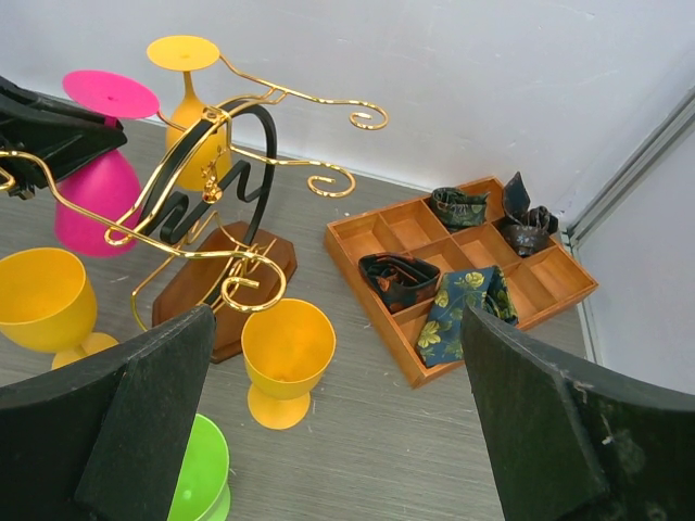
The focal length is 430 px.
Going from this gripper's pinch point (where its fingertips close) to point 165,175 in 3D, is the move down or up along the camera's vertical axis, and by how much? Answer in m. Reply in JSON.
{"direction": "up", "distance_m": 0.087}

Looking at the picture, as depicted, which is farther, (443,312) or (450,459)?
(443,312)

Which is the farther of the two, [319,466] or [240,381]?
[240,381]

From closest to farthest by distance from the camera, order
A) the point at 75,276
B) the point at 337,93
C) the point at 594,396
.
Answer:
1. the point at 594,396
2. the point at 75,276
3. the point at 337,93

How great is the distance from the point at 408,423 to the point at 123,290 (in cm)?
40.8

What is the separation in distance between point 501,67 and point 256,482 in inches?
25.13

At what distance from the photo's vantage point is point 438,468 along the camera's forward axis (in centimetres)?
49.5

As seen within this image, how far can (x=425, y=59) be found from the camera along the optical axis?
63.2 centimetres

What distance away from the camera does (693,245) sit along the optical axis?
553 millimetres

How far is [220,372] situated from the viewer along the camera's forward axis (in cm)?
51.9

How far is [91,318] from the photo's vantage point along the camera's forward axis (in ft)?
1.351

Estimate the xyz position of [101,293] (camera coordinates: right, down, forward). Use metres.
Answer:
(-0.314, 0.037, 0.554)

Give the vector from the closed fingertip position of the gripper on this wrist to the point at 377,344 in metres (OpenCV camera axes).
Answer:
(0.051, 0.090, 0.430)

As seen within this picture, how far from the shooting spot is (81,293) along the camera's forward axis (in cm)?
37.8

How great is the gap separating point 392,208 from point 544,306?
0.896 feet

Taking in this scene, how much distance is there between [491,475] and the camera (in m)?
0.500

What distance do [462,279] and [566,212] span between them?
1.221 feet

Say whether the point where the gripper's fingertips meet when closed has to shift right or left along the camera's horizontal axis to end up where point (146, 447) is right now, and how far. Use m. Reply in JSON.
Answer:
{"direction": "left", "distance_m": 0.044}

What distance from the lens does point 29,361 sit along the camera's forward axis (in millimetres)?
488

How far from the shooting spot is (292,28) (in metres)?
0.629

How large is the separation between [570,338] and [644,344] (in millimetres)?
93

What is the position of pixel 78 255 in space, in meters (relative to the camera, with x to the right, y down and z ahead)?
(-0.360, -0.013, 0.579)

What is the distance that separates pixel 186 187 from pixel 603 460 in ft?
1.834

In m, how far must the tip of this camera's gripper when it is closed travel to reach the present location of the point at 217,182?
0.304

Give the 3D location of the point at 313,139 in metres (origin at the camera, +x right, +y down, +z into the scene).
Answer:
(-0.051, -0.228, 0.773)

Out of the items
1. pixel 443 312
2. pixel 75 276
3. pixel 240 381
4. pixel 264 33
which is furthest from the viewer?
pixel 264 33

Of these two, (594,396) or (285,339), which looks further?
(285,339)
